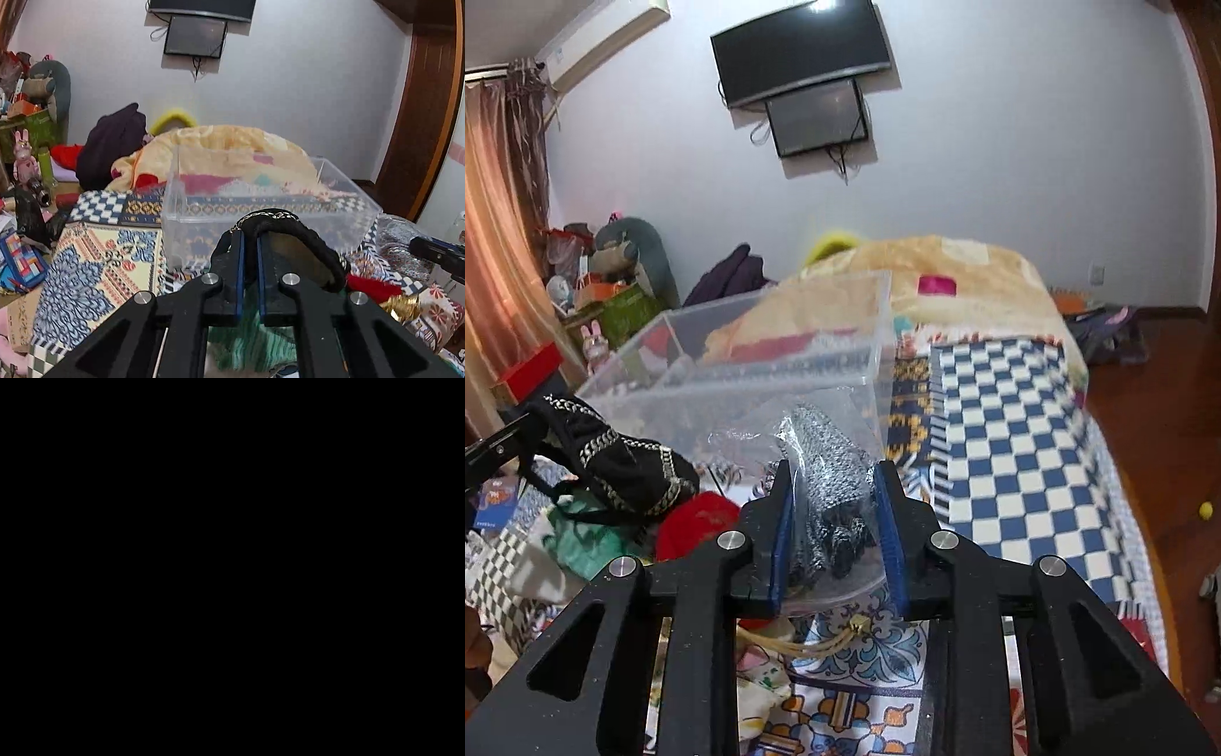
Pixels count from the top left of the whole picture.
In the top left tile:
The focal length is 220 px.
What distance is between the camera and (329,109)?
1683 mm

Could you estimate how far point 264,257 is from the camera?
92mm

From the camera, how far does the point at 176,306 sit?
0.210 ft

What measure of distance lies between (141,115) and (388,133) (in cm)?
235.6

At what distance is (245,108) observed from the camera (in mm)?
1572

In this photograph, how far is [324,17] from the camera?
125.2cm

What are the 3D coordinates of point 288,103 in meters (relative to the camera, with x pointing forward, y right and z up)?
(1.605, 0.444, 0.683)

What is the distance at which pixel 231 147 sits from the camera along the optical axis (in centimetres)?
83.2

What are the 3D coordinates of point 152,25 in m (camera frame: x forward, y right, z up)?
(1.133, -0.588, 1.115)

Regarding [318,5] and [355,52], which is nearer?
[318,5]

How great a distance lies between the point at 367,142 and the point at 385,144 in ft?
0.869

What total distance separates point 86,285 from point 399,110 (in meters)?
2.647

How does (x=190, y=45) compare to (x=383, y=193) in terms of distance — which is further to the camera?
(x=383, y=193)

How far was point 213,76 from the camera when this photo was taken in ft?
4.619

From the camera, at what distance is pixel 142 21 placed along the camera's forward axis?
3.596 feet

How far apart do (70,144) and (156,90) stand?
85.6cm

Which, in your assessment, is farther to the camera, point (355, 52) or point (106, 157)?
point (355, 52)
